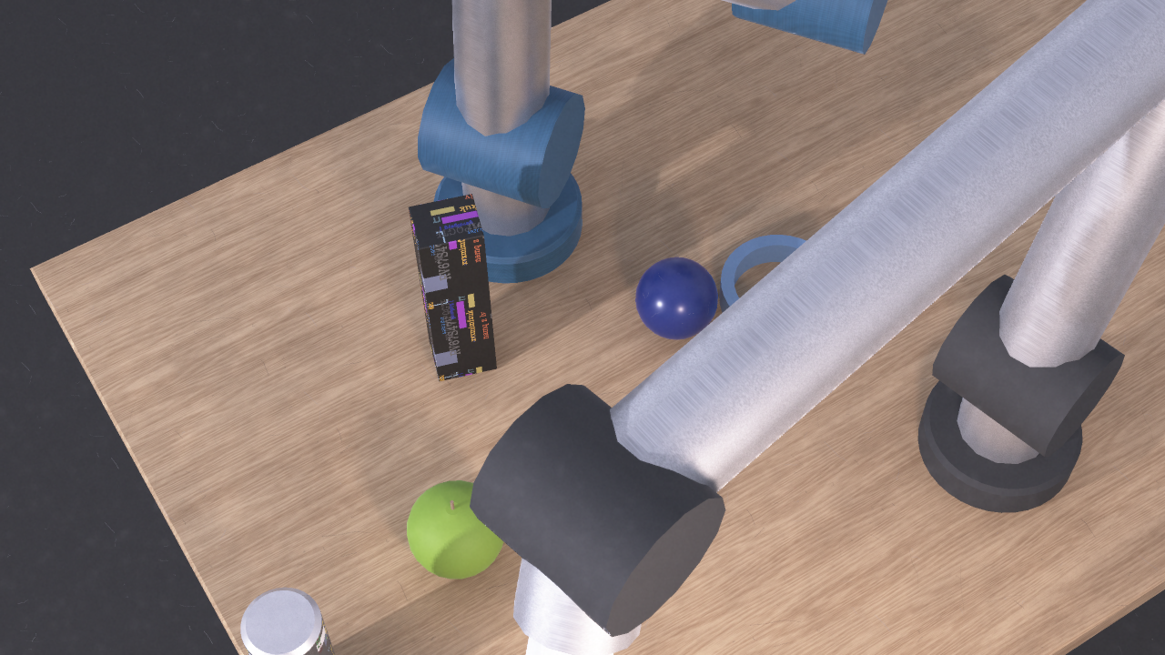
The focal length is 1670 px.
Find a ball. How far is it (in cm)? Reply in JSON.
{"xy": [676, 298], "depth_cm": 131.5}
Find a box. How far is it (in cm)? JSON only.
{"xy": [454, 286], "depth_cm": 124.2}
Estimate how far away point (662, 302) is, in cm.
131.7
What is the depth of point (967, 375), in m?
1.191
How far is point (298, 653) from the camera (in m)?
1.077
